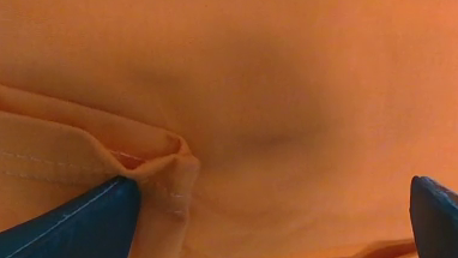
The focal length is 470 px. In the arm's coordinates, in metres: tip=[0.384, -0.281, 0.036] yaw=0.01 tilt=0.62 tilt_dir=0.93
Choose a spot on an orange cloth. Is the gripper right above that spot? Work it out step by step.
Orange cloth: pixel (270, 55)
Spot straight below the gripper: (249, 157)
Offset right in the picture ≈ 0.008 m
Offset up in the picture ≈ 0.036 m
Picture right, in the arm's axes = (cos(yaw), sin(yaw)) = (cos(0.01), sin(0.01)) = (1.000, 0.010)
Picture up, in the arm's axes = (-sin(yaw), cos(yaw)) = (-0.010, 1.000)
Move = offset right · picture right + offset up · picture up = 0.008 · (1.000, 0.010) + 0.036 · (-0.010, 1.000) = (0.008, 0.036) m
Goal = tip + move = (0.384, -0.281) + (0.008, 0.036) = (0.392, -0.245) m
Distance to move = √(0.008² + 0.036²) = 0.037 m
Lined up (within 0.02 m)? 0.037 ≥ 0.02, so no
